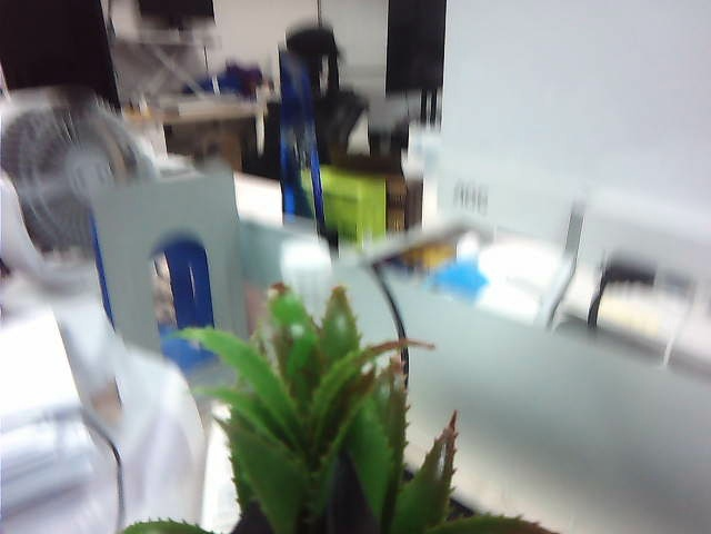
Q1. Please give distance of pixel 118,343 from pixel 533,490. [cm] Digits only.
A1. 41.0

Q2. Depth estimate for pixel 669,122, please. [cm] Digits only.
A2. 42.8

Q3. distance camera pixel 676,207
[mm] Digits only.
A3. 439

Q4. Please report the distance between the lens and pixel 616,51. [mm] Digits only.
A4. 450

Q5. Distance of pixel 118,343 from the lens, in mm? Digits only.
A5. 503

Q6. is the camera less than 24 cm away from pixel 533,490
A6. no

